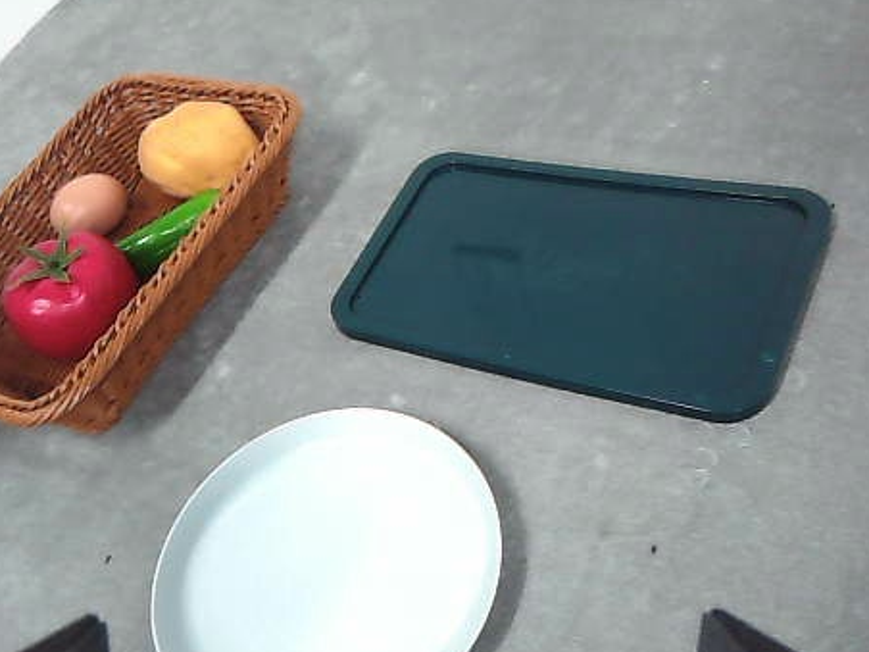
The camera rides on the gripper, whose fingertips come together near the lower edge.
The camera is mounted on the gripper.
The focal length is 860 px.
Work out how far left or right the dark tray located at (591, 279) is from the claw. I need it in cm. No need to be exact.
right: 11 centimeters

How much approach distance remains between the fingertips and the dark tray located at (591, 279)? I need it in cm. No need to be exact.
approx. 40 centimeters

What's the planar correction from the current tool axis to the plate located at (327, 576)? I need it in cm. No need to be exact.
left: 4 centimeters and down: 16 centimeters

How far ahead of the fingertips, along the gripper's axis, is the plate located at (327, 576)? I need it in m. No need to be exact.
approx. 0.29 meters

